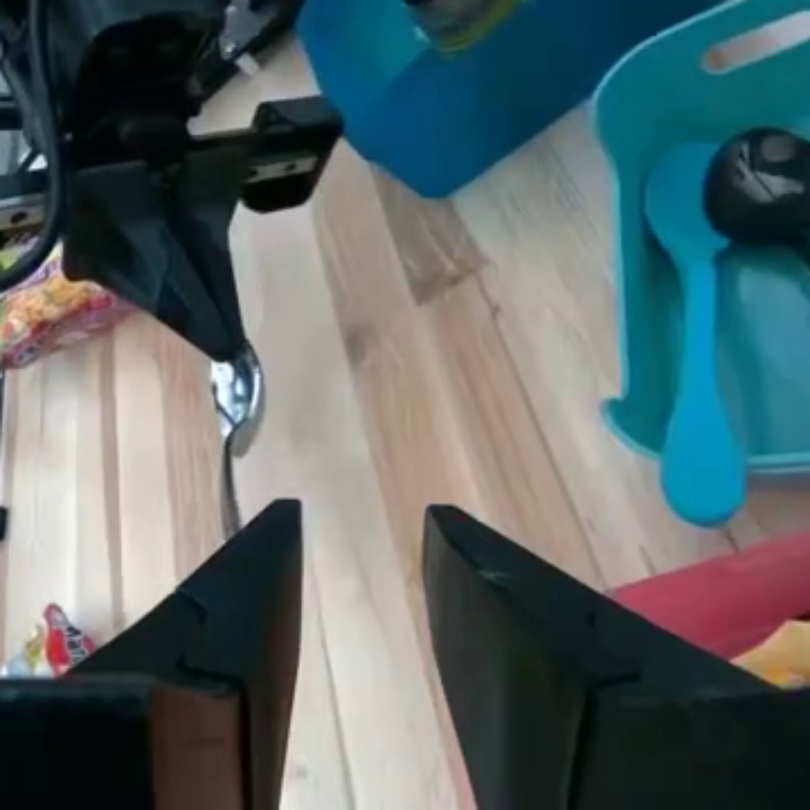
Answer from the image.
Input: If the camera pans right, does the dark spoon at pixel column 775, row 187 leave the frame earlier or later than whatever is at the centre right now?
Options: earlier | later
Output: later
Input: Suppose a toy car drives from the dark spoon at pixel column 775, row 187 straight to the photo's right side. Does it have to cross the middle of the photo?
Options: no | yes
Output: no
